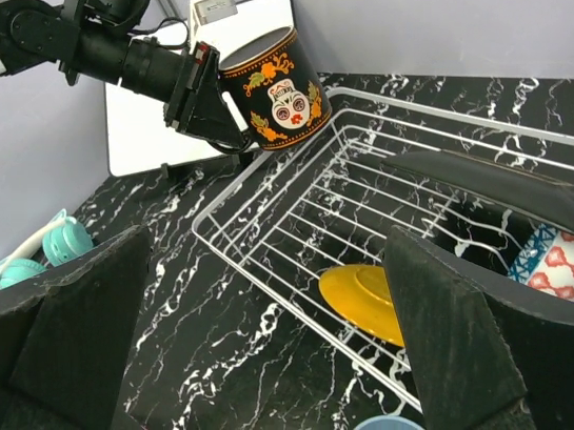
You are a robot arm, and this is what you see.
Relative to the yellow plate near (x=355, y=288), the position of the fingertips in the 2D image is higher.
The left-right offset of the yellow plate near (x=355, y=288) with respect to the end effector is 8.4 centimeters right.
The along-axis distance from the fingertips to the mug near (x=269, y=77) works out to 28.6 centimeters.
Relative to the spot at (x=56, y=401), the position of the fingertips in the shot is higher.
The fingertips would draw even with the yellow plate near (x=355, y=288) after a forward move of 8.9 centimeters.
